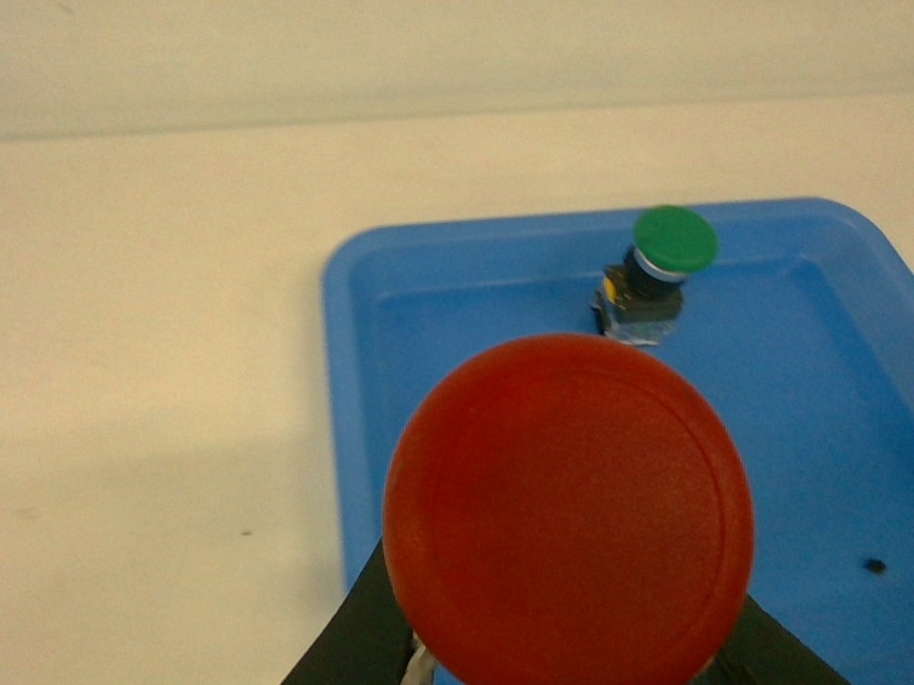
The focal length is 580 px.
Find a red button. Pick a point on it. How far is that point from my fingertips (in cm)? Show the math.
Where the fingertips would meet: pixel (519, 488), depth ≈ 10.0 cm
Red button: pixel (569, 505), depth ≈ 5.7 cm
Ahead = object depth − fingertip depth = 5.7 − 10.0 = -4.3 cm
Right of the fingertips ≈ 0.1 cm
Down from the fingertips ≈ -0.8 cm
Straight-line distance = √(ahead² + right² + down²) = √((-4.3)² + 0.1² + (-0.8)²) = 4.4 cm
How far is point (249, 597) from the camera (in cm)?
23.8
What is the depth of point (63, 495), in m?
0.253
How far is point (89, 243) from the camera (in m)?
0.326
